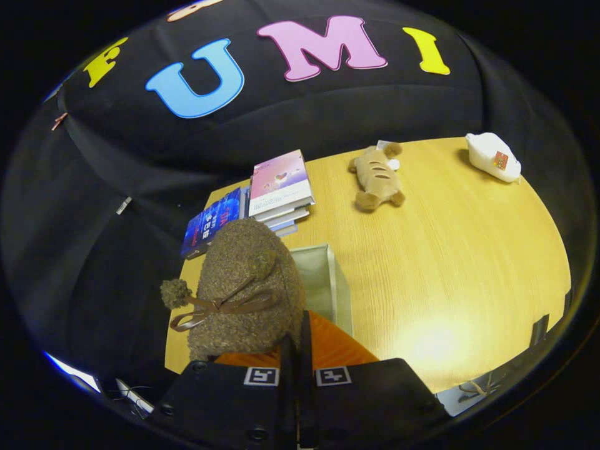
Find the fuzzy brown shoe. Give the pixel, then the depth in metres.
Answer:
(247, 287), 0.113 metres

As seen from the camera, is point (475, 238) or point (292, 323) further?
point (475, 238)

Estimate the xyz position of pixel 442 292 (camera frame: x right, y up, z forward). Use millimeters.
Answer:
(267, -142, 295)

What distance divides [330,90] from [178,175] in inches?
29.57

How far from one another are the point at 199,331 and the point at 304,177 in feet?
1.48

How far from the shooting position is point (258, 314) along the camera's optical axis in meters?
0.10

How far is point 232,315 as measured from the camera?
98 millimetres

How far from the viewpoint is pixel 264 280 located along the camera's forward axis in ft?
0.39

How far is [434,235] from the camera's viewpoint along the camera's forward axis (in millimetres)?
376

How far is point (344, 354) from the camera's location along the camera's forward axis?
3.05 inches

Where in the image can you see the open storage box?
(325, 278)

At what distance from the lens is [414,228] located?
15.98 inches

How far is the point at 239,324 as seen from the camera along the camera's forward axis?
0.309 feet

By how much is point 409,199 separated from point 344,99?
432 millimetres

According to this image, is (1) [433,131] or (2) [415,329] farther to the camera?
(1) [433,131]

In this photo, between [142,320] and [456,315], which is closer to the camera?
[456,315]

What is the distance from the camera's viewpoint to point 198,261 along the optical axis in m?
0.60

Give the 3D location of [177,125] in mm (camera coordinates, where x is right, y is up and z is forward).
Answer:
(-453, 431, 575)

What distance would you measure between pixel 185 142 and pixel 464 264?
961mm
